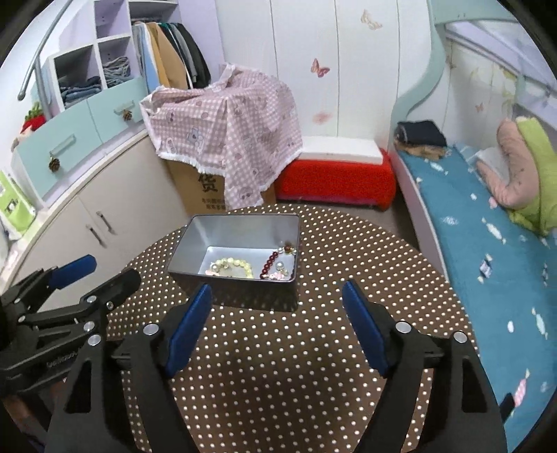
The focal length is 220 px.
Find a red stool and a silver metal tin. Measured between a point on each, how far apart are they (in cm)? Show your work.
Red stool: at (323, 181), depth ~ 129.8 cm
Silver metal tin: at (250, 238), depth ~ 29.7 cm
Gap in the image plane ~ 47.0 cm
Depth gap = 129.8 - 29.7 = 100.1 cm
Total distance = sqrt(gap in the image plane**2 + depth gap**2) = sqrt(47.0**2 + 100.1**2) = 110.6 cm
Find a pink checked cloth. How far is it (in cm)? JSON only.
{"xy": [236, 129], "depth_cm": 74.3}
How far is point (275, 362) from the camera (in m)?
0.198
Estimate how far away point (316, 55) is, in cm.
101.4
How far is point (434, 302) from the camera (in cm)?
21.0
